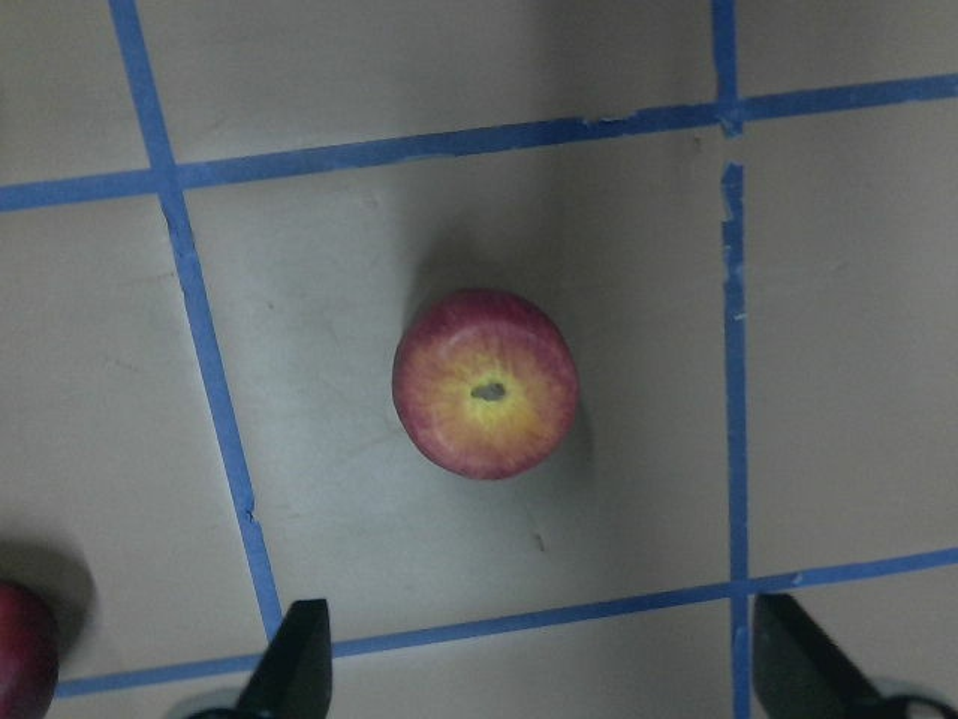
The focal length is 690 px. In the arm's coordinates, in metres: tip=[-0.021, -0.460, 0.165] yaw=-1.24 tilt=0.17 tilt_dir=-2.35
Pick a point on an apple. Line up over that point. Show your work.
Apple: at (484, 367)
Going straight down, the gripper lands at: (495, 442)
Error right in the image ≈ -0.004 m
Error up in the image ≈ 0.029 m
Image right, in the arm's axes = (cos(yaw), sin(yaw)) = (cos(-1.24), sin(-1.24)) = (0.325, -0.946)
Image up, in the arm's axes = (-sin(yaw), cos(yaw)) = (0.946, 0.325)
Move = error right · image right + error up · image up = -0.004 · (0.325, -0.946) + 0.029 · (0.946, 0.325) = (0.026, 0.013) m
Target = tip + move = (-0.021, -0.460) + (0.026, 0.013) = (0.005, -0.447) m
Length of the move = √(0.026² + 0.013²) = 0.029 m
Lined up to begin with (within 0.02 m)? 0.029 ≥ 0.02, so no
